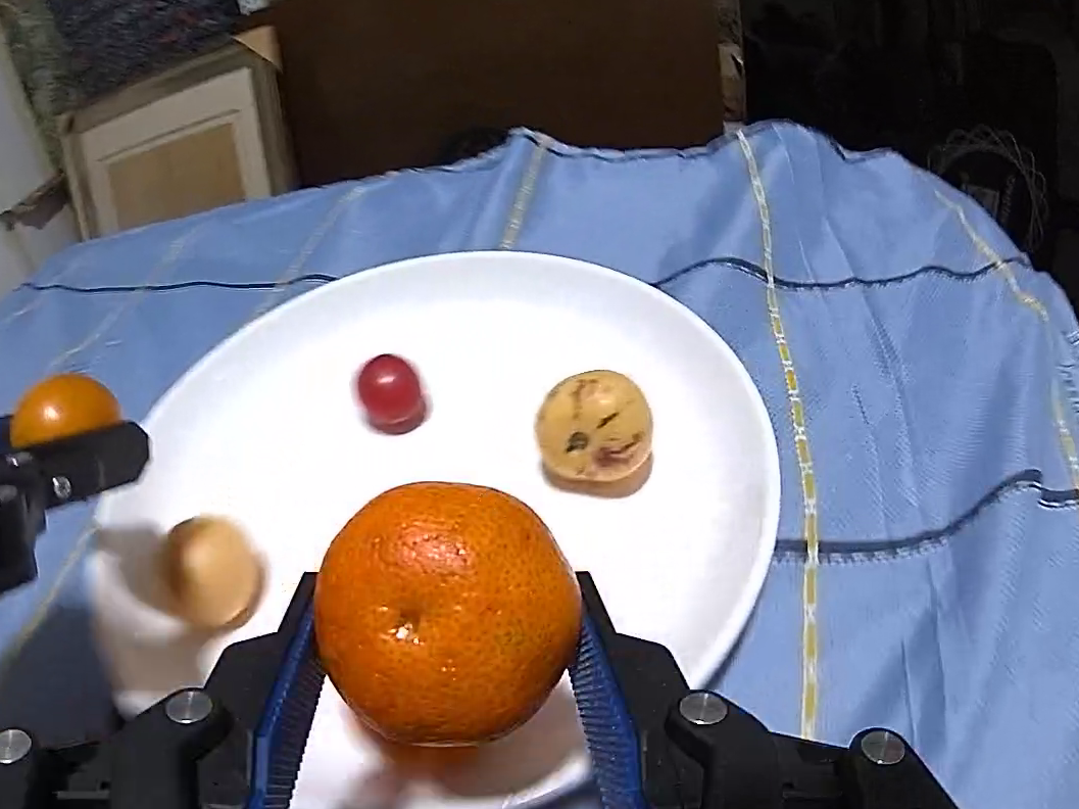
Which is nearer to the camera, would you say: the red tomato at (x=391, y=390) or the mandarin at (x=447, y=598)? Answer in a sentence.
In this photo, of the red tomato at (x=391, y=390) and the mandarin at (x=447, y=598), the one closer to the camera is the mandarin.
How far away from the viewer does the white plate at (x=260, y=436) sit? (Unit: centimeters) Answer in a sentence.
From the lens, the white plate at (x=260, y=436) is about 28.4 cm away.
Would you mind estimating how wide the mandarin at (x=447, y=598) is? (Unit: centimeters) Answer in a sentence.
The true width of the mandarin at (x=447, y=598) is 4.3 cm.
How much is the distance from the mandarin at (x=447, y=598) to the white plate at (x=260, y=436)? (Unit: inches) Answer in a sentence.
The mandarin at (x=447, y=598) and the white plate at (x=260, y=436) sit about 8.4 in from each other.
